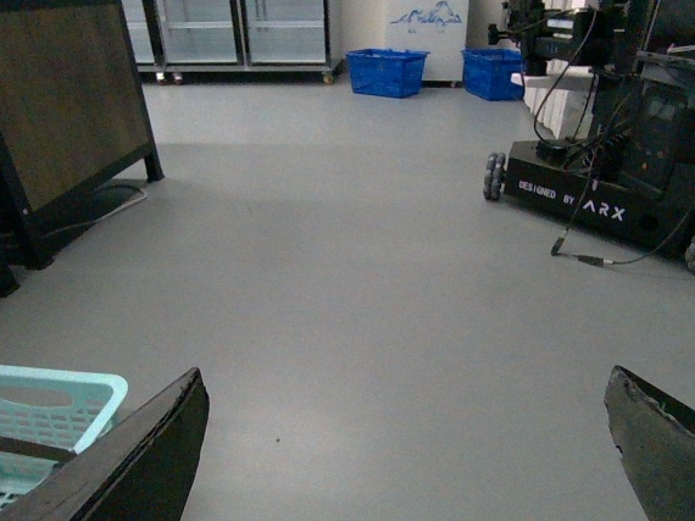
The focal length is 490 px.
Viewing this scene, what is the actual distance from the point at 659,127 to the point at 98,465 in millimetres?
1405

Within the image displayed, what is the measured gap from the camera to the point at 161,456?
0.261 ft

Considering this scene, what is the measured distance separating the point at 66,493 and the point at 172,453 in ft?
0.060

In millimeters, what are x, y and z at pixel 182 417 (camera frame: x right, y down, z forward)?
(-29, 28, 86)

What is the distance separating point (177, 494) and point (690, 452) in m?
0.087

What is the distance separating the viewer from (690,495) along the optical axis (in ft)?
0.247

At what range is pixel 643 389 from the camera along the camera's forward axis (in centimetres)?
8.9

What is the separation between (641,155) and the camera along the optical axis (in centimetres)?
124.5

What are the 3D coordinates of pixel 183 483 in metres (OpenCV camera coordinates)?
(-0.030, 0.041, 0.089)

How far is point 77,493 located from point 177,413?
0.021m

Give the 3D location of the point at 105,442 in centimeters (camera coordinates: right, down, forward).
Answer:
(-3.7, 2.8, 7.3)

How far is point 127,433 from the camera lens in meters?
0.078

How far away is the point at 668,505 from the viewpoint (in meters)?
0.079

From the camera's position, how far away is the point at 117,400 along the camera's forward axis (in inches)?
25.98

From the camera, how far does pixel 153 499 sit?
0.078 metres

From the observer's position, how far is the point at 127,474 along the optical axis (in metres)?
0.071
